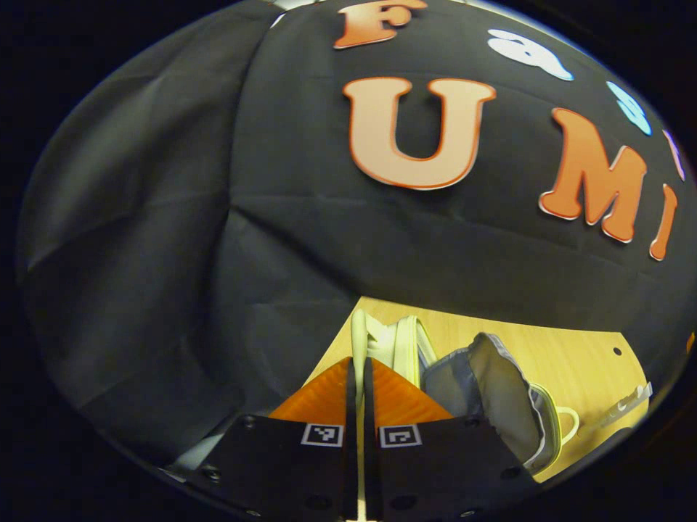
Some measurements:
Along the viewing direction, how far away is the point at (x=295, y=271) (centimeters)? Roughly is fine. 60
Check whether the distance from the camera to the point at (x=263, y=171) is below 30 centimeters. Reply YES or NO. NO.
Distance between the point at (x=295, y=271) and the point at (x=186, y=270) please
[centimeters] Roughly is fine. 29
